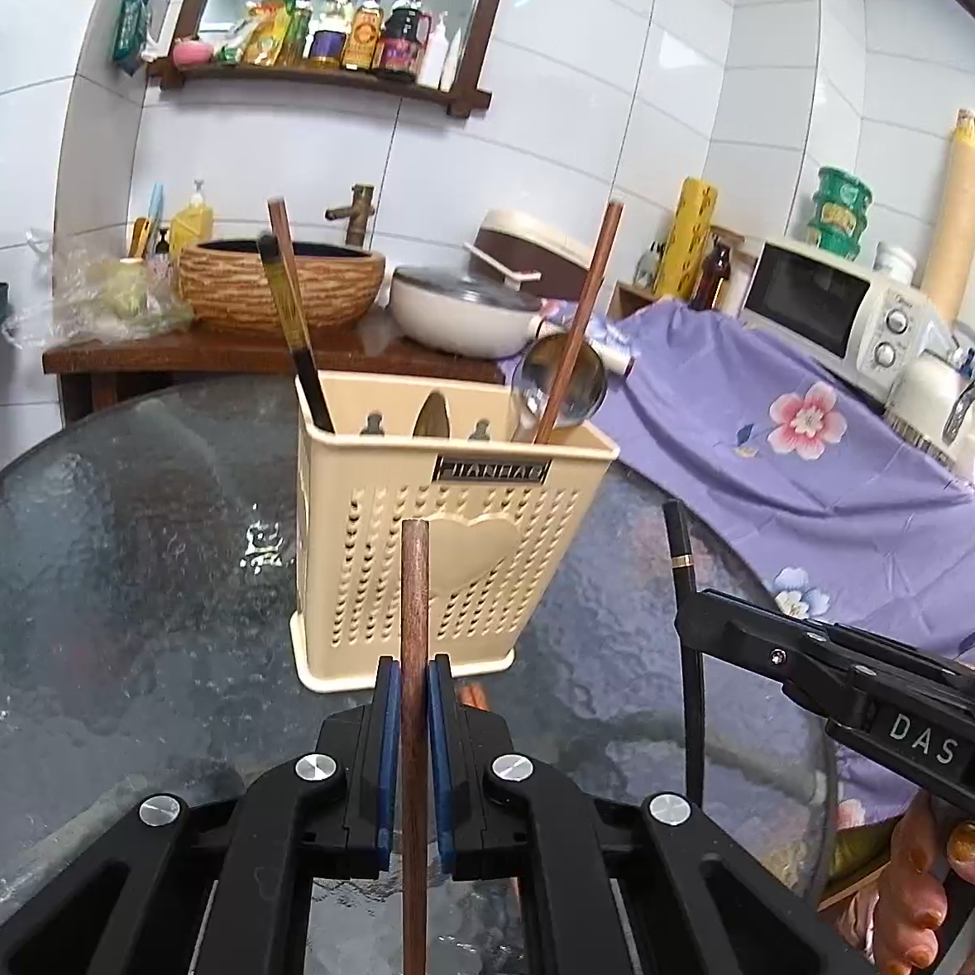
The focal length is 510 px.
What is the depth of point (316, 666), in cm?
26.2
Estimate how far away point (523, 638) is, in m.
0.335
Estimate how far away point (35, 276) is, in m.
0.576
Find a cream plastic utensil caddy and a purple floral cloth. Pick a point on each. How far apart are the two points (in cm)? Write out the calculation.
Cream plastic utensil caddy: pixel (502, 507), depth ≈ 22.1 cm
Purple floral cloth: pixel (852, 525), depth ≈ 56.9 cm
Gap in the image plane ≈ 63.4 cm
Depth gap = 56.9 − 22.1 = 34.8 cm
Total distance = √(gap in the image plane² + depth gap²) = √(63.4² + 34.8²) = 72.3 cm
